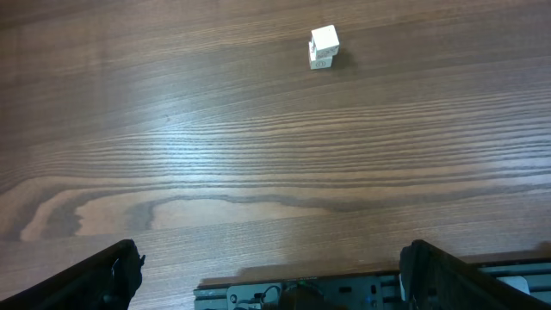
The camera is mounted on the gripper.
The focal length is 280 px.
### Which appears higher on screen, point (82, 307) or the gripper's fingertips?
the gripper's fingertips

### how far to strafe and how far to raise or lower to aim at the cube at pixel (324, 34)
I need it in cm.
right 6.3 cm, up 5.4 cm

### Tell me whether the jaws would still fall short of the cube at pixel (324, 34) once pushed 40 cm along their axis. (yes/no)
no

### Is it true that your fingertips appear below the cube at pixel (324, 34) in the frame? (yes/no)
yes

